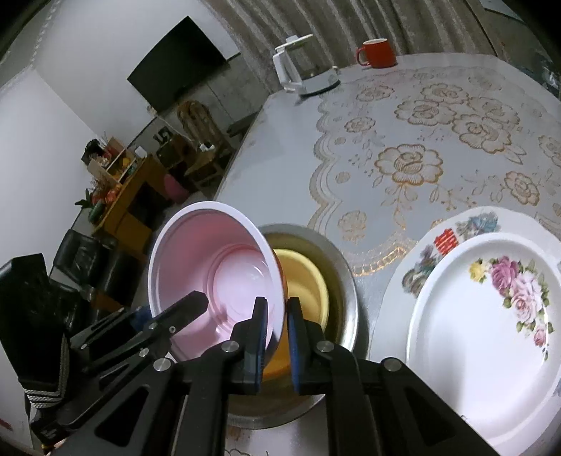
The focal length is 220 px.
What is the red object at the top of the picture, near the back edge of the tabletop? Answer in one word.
Mug
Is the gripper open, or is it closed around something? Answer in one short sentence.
The gripper is closed around the rim of a pink cup or bowl.
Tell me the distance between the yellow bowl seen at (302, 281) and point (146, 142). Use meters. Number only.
2.956
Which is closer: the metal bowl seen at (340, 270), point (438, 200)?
metal bowl seen at (340, 270)
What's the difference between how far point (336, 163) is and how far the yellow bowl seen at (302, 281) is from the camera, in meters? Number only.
0.109
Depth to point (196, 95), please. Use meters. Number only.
1.799
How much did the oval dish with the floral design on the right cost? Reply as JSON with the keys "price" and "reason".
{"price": null, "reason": "The photo can't show what the dish cost, so I can't tell."}
